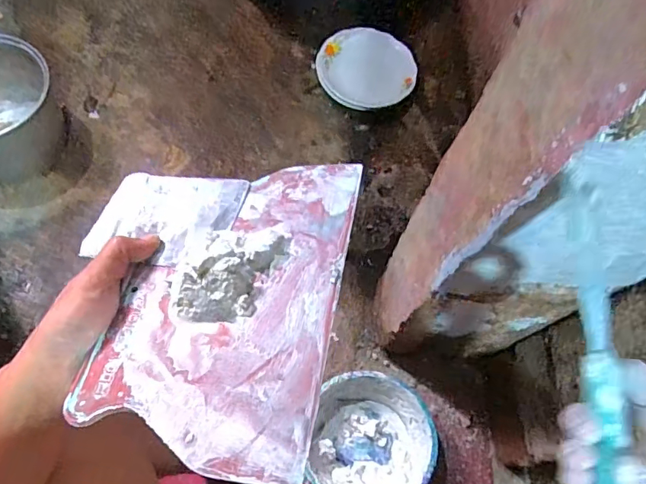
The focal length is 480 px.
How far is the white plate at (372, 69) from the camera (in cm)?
102.7
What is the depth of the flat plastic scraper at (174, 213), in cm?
33.6
